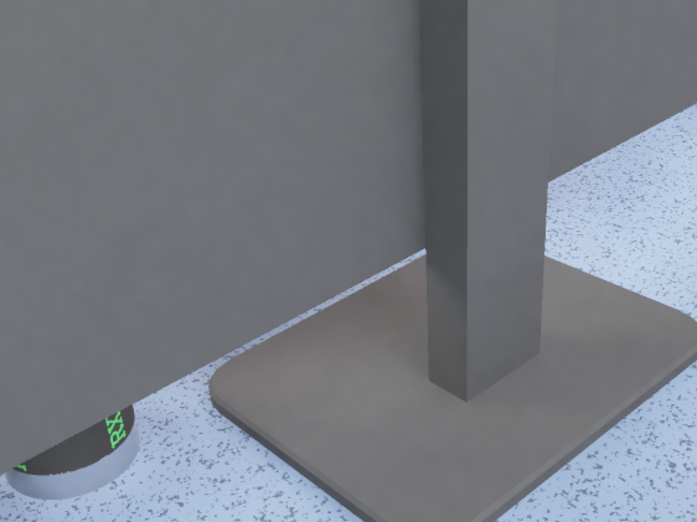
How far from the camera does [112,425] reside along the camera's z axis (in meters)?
0.430

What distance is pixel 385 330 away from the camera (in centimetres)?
51.5

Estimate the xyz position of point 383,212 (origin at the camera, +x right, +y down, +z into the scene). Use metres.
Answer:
(0.015, -0.021, 0.412)

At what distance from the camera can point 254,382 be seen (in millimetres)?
482

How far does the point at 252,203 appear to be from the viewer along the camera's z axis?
0.359 meters

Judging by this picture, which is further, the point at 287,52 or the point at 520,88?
the point at 520,88

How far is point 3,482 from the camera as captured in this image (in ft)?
1.454

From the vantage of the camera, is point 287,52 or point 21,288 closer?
point 21,288

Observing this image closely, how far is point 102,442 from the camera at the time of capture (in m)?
0.428

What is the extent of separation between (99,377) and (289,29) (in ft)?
0.463

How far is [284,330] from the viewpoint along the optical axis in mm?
521

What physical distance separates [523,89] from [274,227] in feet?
0.402

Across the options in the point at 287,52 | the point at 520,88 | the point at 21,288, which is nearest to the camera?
the point at 21,288

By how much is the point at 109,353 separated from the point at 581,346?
25.5 centimetres

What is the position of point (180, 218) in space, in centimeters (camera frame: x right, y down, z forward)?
(-5.9, -1.5, 33.9)

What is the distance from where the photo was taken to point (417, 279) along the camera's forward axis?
21.99 inches

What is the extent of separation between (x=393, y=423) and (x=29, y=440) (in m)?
0.179
